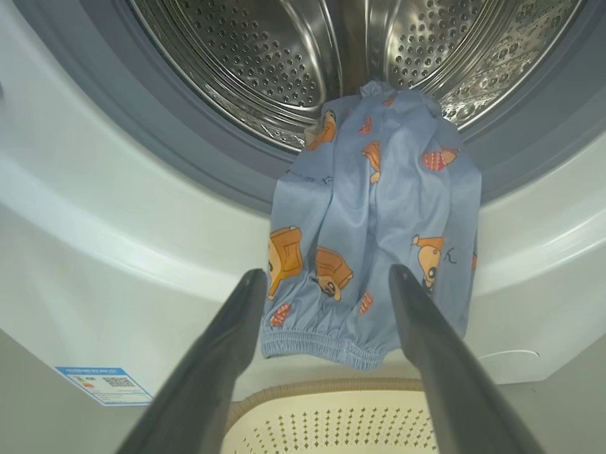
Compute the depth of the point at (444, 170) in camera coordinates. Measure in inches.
7.5 inches
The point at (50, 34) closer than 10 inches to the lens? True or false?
True
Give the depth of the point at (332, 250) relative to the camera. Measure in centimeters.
20.0 centimeters
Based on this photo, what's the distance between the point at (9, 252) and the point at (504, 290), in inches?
13.7 inches
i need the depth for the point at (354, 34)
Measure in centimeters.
45.3 centimeters
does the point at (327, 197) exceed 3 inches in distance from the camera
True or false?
True
